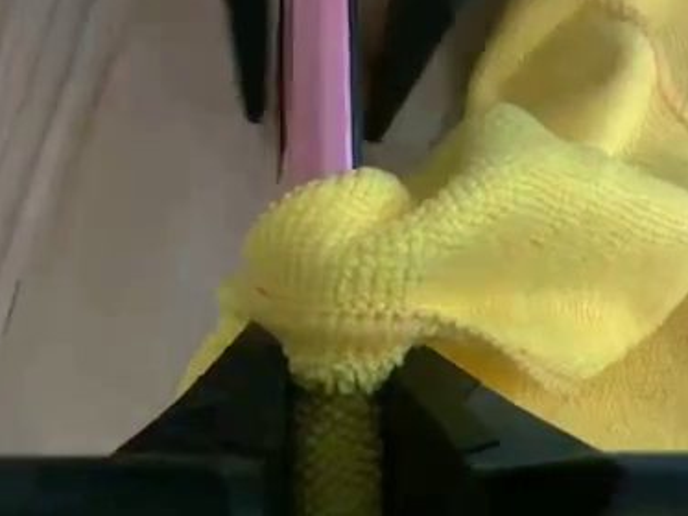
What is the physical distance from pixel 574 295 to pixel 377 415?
0.178 ft

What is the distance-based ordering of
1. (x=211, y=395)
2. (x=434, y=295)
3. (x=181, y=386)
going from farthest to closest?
1. (x=181, y=386)
2. (x=434, y=295)
3. (x=211, y=395)

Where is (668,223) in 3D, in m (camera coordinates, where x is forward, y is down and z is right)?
(0.123, -0.007, 0.062)

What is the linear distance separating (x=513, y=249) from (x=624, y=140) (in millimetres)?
71

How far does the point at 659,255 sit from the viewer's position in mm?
125

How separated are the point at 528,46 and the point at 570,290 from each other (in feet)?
0.259

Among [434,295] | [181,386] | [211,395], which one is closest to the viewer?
[211,395]

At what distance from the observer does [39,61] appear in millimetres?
171

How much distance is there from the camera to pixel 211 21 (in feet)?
0.563

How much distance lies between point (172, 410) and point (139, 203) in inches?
4.25

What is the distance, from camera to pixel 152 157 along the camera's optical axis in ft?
0.541

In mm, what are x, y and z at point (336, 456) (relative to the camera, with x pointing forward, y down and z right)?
(83, 27, -1)

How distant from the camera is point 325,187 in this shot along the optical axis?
0.090 m

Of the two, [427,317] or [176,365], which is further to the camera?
[176,365]

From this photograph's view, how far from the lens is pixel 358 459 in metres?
0.084

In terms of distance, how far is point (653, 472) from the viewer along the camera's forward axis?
0.039 metres

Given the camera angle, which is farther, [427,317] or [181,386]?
[181,386]

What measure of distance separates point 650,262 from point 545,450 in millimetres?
76

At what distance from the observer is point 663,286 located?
0.132 meters

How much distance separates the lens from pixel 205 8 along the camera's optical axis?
0.172m

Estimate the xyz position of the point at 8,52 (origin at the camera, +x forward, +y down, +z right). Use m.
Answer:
(0.172, -0.063, -0.103)

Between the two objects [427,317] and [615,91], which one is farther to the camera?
[615,91]
